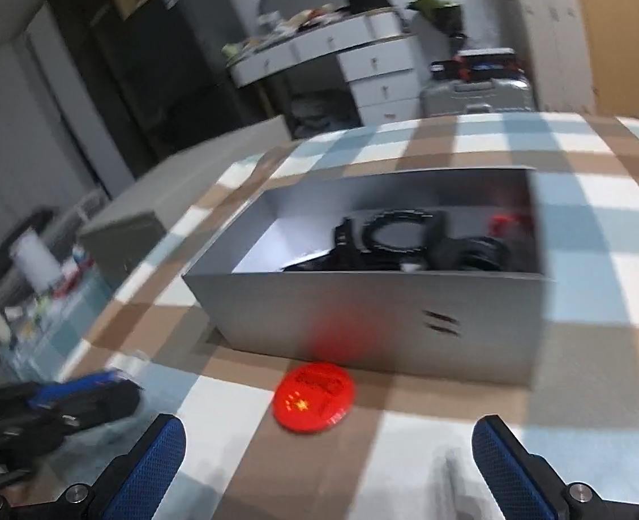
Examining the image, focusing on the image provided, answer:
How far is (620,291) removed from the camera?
14.5 cm

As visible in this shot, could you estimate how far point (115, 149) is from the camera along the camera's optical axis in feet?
8.114

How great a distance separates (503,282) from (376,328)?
0.061 m

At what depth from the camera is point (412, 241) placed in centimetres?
21.1

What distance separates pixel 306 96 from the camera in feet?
6.308

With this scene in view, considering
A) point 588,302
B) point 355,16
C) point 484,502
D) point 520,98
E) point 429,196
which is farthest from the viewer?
point 355,16

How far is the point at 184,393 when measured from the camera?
0.665ft

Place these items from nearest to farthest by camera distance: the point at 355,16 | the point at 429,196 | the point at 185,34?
the point at 429,196
the point at 355,16
the point at 185,34

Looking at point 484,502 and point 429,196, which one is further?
point 429,196

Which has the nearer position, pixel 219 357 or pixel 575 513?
pixel 575 513

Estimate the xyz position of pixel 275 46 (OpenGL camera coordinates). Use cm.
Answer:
(-22.8, 111.0, -155.2)

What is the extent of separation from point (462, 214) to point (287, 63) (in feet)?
5.689

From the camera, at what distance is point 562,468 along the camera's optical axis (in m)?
0.093

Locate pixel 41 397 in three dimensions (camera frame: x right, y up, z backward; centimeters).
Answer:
(-14.4, -6.2, -12.5)

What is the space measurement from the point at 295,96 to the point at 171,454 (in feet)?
7.179

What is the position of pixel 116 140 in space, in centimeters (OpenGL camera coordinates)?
(-164.2, 103.9, -240.6)

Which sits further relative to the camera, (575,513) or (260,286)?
(260,286)

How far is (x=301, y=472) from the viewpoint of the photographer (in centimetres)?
13.5

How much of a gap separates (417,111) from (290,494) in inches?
67.61

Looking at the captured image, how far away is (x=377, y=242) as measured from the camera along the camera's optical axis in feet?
0.693

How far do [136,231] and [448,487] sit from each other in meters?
0.550

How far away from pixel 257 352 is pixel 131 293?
236mm

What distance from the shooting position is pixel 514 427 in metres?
0.117
